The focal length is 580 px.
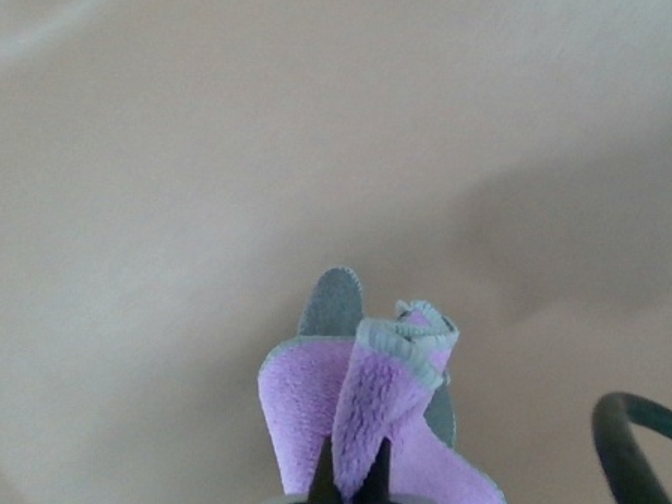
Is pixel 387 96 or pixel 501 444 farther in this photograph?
pixel 501 444

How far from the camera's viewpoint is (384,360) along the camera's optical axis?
144 millimetres

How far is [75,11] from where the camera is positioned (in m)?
0.450

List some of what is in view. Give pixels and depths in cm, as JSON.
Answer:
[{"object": "towel", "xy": [384, 393], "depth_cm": 14.1}]

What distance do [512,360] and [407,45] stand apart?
0.801ft

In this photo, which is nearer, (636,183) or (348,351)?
(348,351)

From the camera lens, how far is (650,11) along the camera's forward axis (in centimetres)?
35.6

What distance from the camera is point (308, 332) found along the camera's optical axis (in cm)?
18.2

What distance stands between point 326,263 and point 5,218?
0.273 meters

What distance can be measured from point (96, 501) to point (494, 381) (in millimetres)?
386

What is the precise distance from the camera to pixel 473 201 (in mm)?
413

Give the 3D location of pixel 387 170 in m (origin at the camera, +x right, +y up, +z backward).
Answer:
(0.038, 0.060, -0.422)

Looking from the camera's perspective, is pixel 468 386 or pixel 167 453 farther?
pixel 167 453

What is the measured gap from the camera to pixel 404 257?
434 millimetres

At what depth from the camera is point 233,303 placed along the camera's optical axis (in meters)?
0.475

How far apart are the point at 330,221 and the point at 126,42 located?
20.1 cm

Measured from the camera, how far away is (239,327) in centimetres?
47.9

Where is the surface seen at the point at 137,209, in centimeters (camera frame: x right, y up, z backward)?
(-15.6, 3.4, -47.6)
